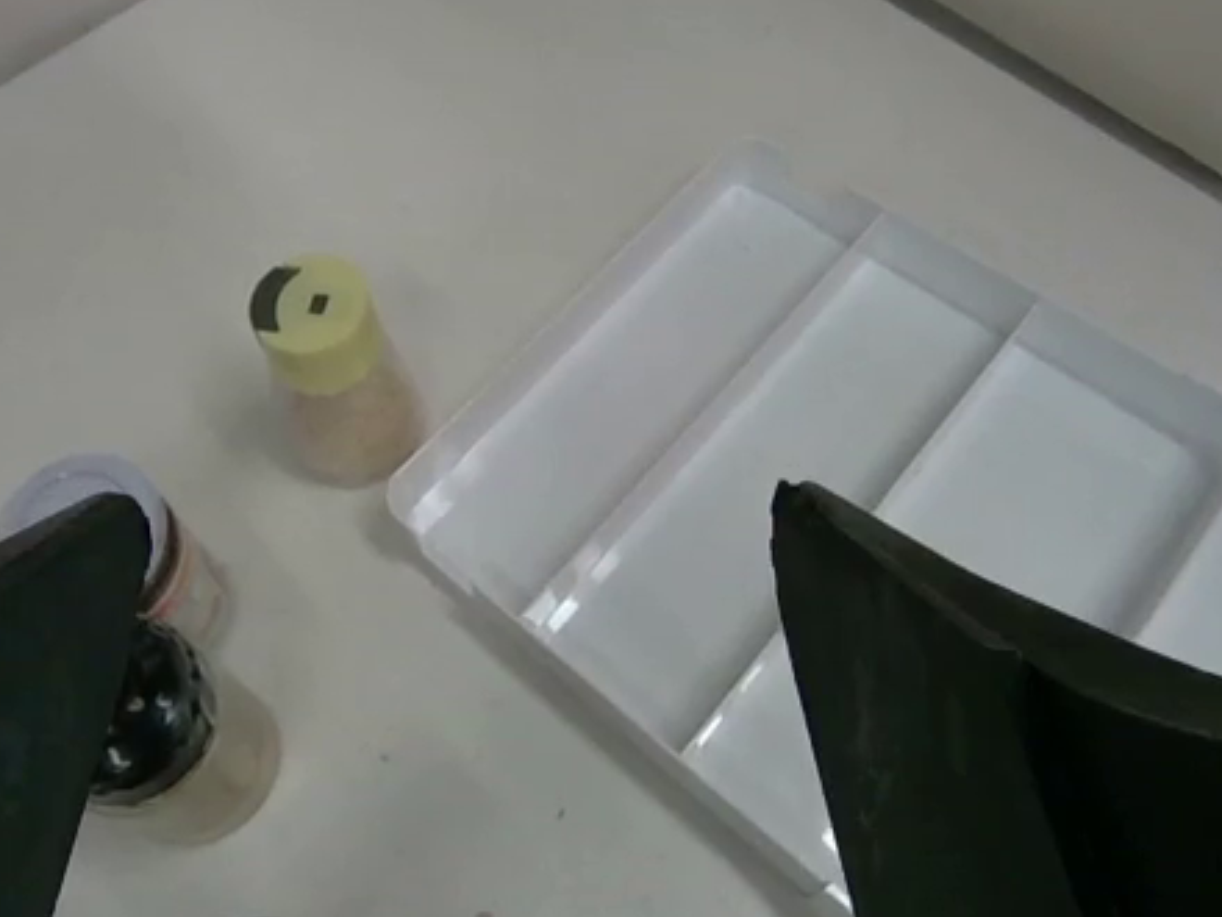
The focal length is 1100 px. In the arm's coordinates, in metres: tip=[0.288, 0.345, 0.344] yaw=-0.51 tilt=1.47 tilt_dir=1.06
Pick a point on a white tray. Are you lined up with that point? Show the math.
White tray: pixel (776, 332)
Spot straight below the gripper: (541, 895)
Offset right in the image: about 0.120 m
Offset up in the image: about 0.239 m
Image right, in the arm's axes = (cos(yaw), sin(yaw)) = (cos(-0.51), sin(-0.51)) = (0.873, -0.488)
Image up, in the arm's axes = (-sin(yaw), cos(yaw)) = (0.488, 0.873)
Move = offset right * image right + offset up * image up = 0.120 * (0.873, -0.488) + 0.239 * (0.488, 0.873) = (0.221, 0.150) m
Target = tip + move = (0.288, 0.345) + (0.221, 0.150) = (0.509, 0.495) m
Length of the move = sqrt(0.221^2 + 0.150^2) = 0.267 m
Lined up (within 0.02 m)? 0.267 >= 0.02, so no
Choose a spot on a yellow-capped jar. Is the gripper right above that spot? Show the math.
Yellow-capped jar: pixel (337, 373)
Spot straight below the gripper: (541, 895)
Offset right in the image: about -0.070 m
Offset up in the image: about 0.174 m
Image right, in the arm's axes = (cos(yaw), sin(yaw)) = (cos(-0.51), sin(-0.51)) = (0.873, -0.488)
Image up, in the arm's axes = (-sin(yaw), cos(yaw)) = (0.488, 0.873)
Move = offset right * image right + offset up * image up = -0.070 * (0.873, -0.488) + 0.174 * (0.488, 0.873) = (0.024, 0.186) m
Target = tip + move = (0.288, 0.345) + (0.024, 0.186) = (0.312, 0.531) m
Length of the move = sqrt(0.024^2 + 0.186^2) = 0.188 m
Lined up (within 0.02 m)? 0.188 >= 0.02, so no
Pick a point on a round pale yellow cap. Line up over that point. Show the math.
Round pale yellow cap: pixel (312, 312)
Spot straight below the gripper: (541, 895)
Offset right in the image: about -0.077 m
Offset up in the image: about 0.188 m
Image right, in the arm's axes = (cos(yaw), sin(yaw)) = (cos(-0.51), sin(-0.51)) = (0.873, -0.488)
Image up, in the arm's axes = (-sin(yaw), cos(yaw)) = (0.488, 0.873)
Move = offset right * image right + offset up * image up = -0.077 * (0.873, -0.488) + 0.188 * (0.488, 0.873) = (0.025, 0.202) m
Target = tip + move = (0.288, 0.345) + (0.025, 0.202) = (0.313, 0.547) m
Length of the move = sqrt(0.025^2 + 0.202^2) = 0.204 m
Lined up before the move (within 0.02 m)? 0.204 >= 0.02, so no
